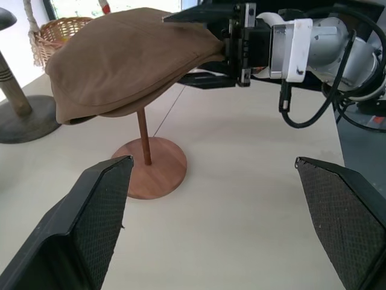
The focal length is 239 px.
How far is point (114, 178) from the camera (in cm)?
8.2
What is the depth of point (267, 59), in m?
0.23
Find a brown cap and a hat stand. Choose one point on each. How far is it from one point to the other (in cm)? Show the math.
Brown cap: at (129, 57), depth ≈ 24.6 cm
Hat stand: at (149, 172), depth ≈ 40.1 cm
Difference across the image ≈ 13.7 cm
Depth difference = 40.1 - 24.6 = 15.5 cm
Total distance = √(difference across the image² + depth difference²) = √(13.7² + 15.5²) = 20.7 cm
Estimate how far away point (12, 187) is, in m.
0.38
